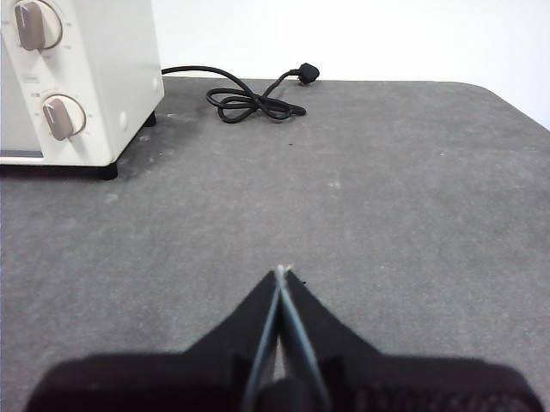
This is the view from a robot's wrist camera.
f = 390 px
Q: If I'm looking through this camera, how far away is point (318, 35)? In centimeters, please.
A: about 69.1cm
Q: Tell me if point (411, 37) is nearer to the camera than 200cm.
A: yes
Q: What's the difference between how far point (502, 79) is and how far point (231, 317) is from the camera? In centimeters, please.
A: about 64.3cm
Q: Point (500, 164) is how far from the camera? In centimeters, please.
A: about 46.5cm
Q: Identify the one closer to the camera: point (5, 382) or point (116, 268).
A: point (5, 382)
